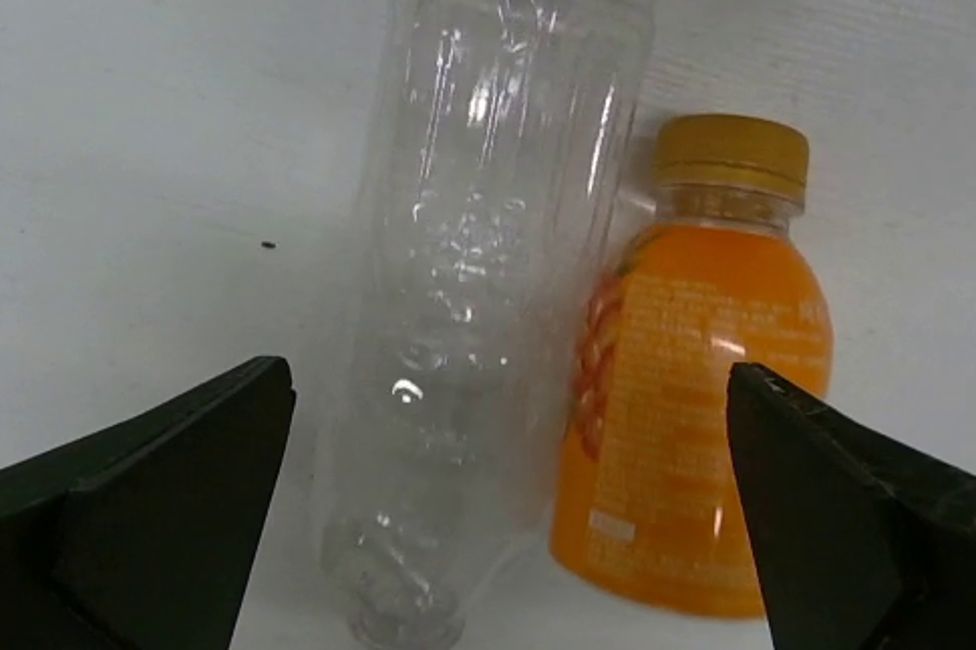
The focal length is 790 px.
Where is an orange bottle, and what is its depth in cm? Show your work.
Location: (711, 290)
Edges: (647, 603), (761, 121)
Apparent size = √((761 - 647)² + (603 - 121)²) = 495 px
True size ≈ 11.7 cm
Depth = focal length × true size / apparent size = 790 × 11.7 / 495 = 18.7 cm
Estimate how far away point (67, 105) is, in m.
0.221
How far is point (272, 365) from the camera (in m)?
0.143
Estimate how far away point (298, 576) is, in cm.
25.3
